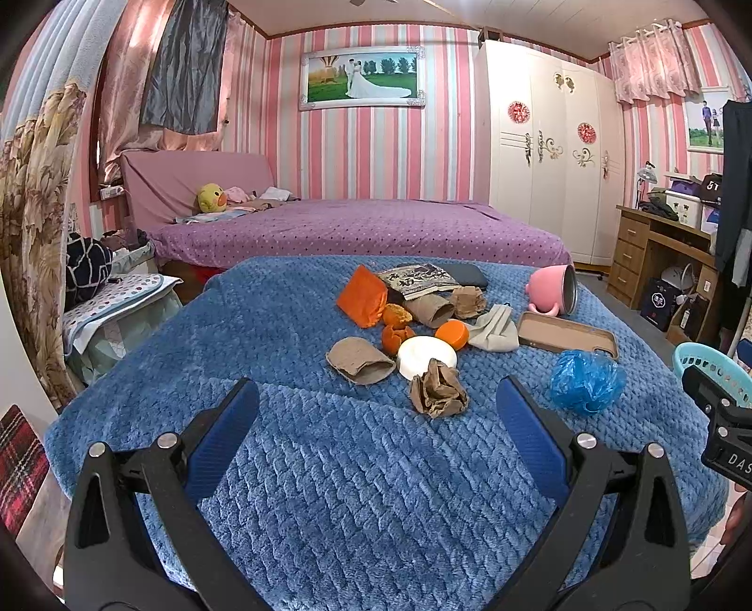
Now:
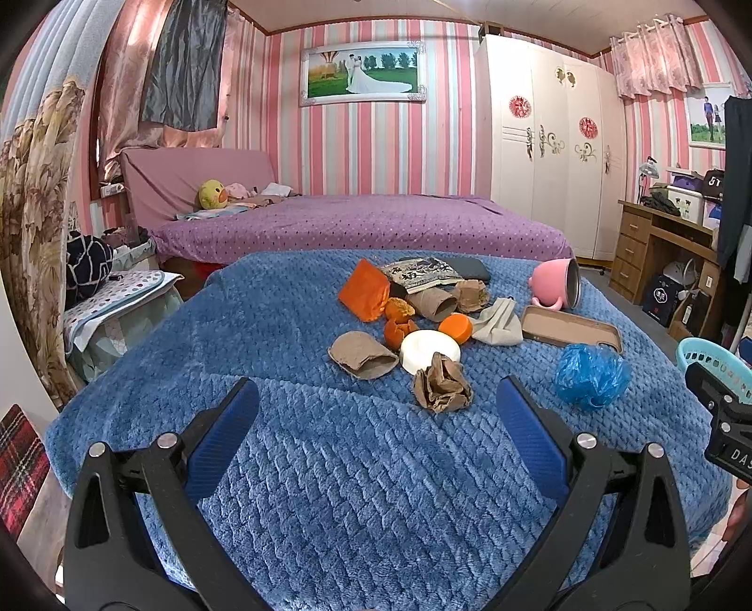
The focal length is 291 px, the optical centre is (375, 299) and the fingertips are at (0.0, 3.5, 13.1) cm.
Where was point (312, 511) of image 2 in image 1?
[309, 513]
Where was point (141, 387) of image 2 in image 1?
[140, 390]
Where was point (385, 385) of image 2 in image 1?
[382, 390]
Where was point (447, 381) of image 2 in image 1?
[443, 386]
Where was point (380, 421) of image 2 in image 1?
[377, 426]
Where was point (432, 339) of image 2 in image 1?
[429, 345]
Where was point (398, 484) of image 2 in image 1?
[394, 487]
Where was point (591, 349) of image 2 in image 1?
[586, 355]
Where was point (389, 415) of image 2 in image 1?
[386, 420]
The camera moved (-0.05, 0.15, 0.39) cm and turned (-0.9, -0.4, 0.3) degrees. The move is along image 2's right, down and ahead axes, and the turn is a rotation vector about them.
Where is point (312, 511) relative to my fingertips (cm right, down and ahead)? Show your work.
Same point in image 1: (309, 513)
Lens distortion: too large to triangulate
Estimated depth ≈ 14.1 cm
Right of the camera ≈ -3.9 cm
Down from the camera ≈ 13.1 cm
Offset = (right, down, depth) - fingertips = (-3.9, 13.1, 14.1) - (0.0, 3.5, 13.1) = (-3.9, 9.6, 1.0) cm
Between the fingers? no
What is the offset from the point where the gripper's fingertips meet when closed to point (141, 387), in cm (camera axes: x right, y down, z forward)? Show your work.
Same point in image 1: (140, 390)
Lens distortion: too large to triangulate
Estimated depth ≈ 21.0 cm
Right of the camera ≈ -23.5 cm
Down from the camera ≈ 8.9 cm
Offset = (right, down, depth) - fingertips = (-23.5, 8.9, 21.0) - (0.0, 3.5, 13.1) = (-23.5, 5.4, 7.9) cm
Between the fingers? no
